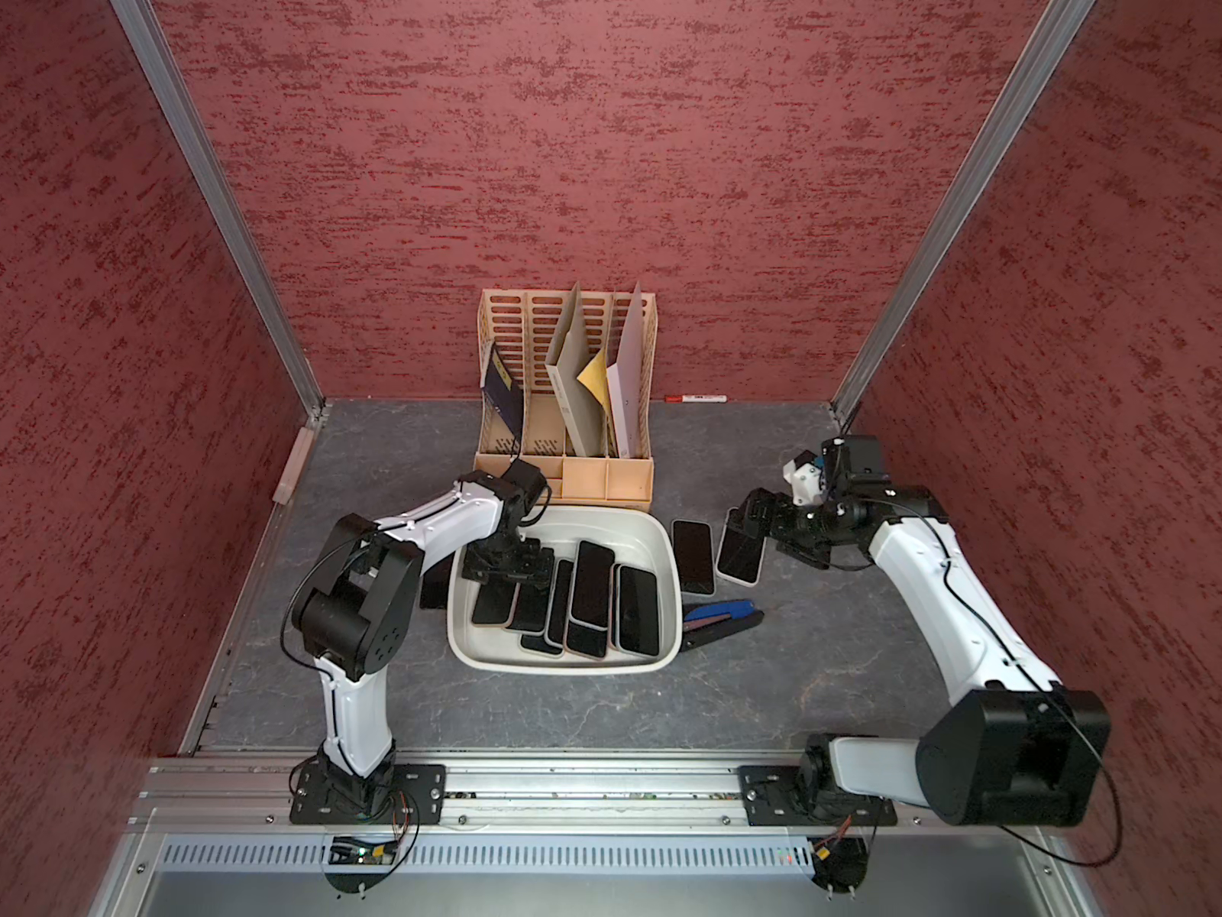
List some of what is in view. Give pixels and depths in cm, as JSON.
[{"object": "beige plastic file organizer", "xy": [569, 475], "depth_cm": 104.3}]
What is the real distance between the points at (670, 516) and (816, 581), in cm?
27.6
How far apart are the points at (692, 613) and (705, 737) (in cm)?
17.9
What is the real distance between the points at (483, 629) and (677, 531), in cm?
38.8
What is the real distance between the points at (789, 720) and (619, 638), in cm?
27.6
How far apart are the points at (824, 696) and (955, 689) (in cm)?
43.8
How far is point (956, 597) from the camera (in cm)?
46.8
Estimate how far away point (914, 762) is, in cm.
48.1
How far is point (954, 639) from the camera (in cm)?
46.4
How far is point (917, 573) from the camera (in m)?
0.513
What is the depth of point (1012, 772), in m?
0.409
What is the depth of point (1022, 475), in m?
0.798
